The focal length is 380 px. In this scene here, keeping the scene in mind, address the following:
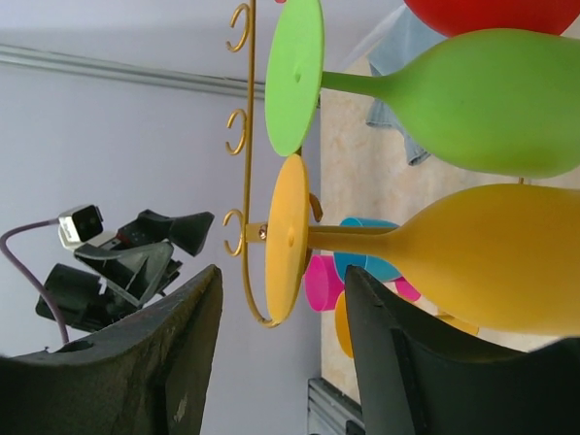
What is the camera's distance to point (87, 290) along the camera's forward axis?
482mm

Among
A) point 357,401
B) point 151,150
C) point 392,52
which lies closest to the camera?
point 392,52

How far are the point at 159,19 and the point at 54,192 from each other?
420mm

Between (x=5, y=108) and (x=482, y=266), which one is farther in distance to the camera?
(x=5, y=108)

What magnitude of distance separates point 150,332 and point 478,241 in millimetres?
145

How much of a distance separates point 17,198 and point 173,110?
0.38 metres

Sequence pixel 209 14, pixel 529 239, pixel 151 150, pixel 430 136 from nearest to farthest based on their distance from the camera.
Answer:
pixel 529 239 → pixel 430 136 → pixel 209 14 → pixel 151 150

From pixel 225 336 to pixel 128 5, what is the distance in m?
0.71

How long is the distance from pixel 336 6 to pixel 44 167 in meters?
0.67

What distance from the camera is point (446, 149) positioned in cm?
20.2

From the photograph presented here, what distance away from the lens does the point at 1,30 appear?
0.73m

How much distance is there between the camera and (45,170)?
2.633ft

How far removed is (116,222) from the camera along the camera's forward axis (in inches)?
33.27

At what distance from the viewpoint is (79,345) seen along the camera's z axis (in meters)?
0.07

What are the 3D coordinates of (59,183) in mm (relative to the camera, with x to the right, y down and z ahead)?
(-491, -73, 811)

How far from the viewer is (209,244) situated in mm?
912

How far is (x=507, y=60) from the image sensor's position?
0.590 ft

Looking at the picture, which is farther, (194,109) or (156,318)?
(194,109)

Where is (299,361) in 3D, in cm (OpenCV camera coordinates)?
(2.5, 37.0, 97.2)

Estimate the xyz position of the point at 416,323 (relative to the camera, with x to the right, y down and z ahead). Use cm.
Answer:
(2.9, 2.5, 8.7)

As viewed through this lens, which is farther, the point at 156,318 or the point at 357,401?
the point at 357,401

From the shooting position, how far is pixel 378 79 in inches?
7.45

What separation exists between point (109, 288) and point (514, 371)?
1.672 feet
